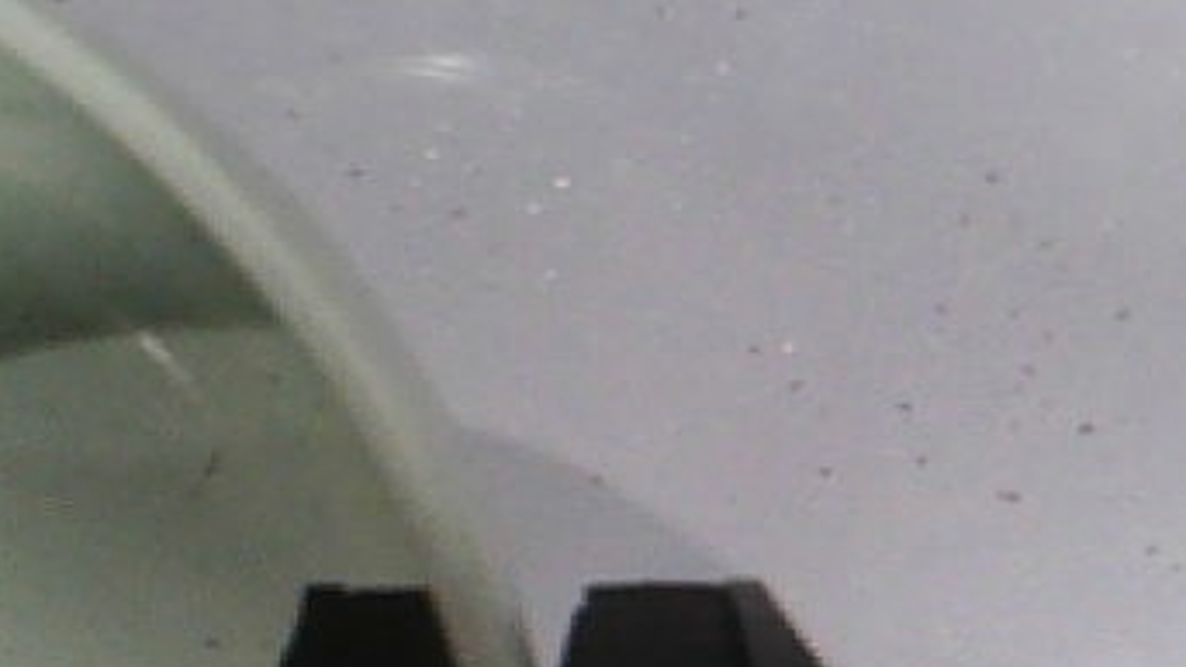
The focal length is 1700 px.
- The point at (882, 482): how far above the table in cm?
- 0.0cm.
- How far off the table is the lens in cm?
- 18.2cm.
